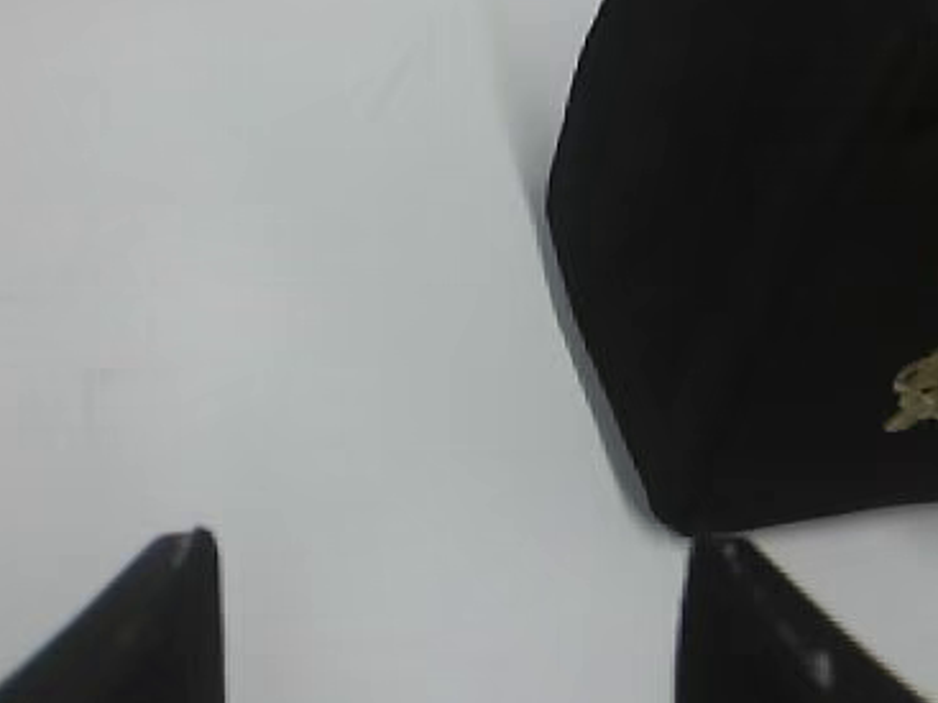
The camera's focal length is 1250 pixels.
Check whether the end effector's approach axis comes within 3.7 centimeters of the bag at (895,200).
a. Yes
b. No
b. No
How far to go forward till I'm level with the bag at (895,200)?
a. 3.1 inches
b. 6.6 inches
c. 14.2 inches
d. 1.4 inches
a. 3.1 inches
